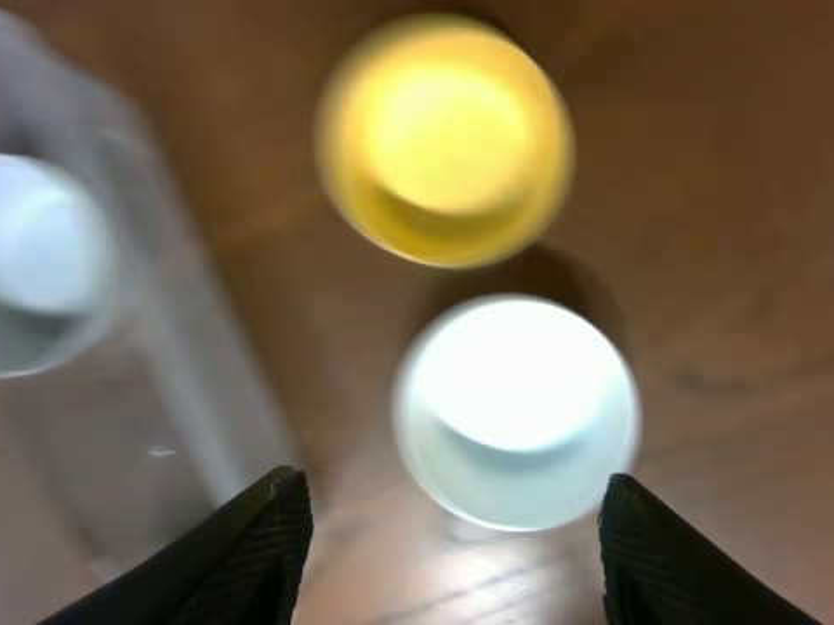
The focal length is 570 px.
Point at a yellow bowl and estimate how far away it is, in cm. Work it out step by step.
Location: (443, 118)
Endpoints: (351, 51), (535, 235)
Apparent size = √((535 − 351)² + (235 − 51)²) = 260 px
True size ≈ 15.2 cm
Depth = focal length × true size / apparent size = 570 × 15.2 / 260 = 33.3 cm
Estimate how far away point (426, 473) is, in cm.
32.0
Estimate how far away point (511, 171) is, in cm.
32.3
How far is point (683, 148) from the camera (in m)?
0.315
